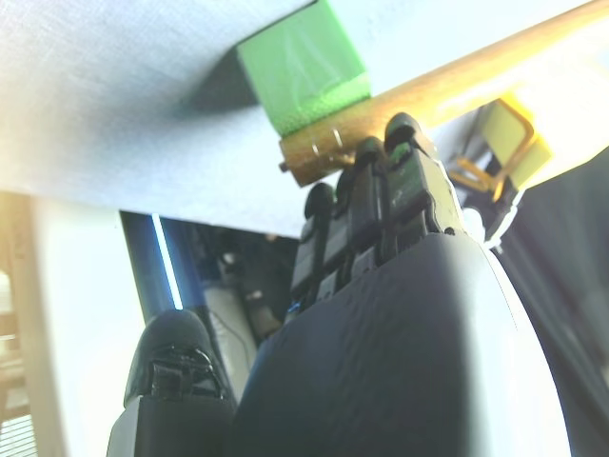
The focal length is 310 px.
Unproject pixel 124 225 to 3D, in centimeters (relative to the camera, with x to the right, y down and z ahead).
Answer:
(-27.0, -2.4, 41.9)

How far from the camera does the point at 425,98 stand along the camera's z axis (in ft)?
0.53

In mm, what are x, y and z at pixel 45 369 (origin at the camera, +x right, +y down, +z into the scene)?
(-322, 146, 352)

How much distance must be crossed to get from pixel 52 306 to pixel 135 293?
0.09 meters

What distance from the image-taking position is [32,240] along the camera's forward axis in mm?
380

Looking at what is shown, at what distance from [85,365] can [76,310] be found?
2.50 inches

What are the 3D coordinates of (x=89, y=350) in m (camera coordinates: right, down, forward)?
(-0.273, 0.125, 0.359)

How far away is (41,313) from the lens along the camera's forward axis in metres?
0.36

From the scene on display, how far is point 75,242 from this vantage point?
1.262 feet

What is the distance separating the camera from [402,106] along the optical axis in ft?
0.54

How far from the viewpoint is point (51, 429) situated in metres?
0.34

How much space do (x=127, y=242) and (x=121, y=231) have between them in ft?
0.05

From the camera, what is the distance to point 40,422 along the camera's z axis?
35.3cm

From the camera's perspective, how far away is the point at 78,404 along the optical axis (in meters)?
0.34

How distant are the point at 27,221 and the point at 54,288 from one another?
0.328ft

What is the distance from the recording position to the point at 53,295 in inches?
14.27
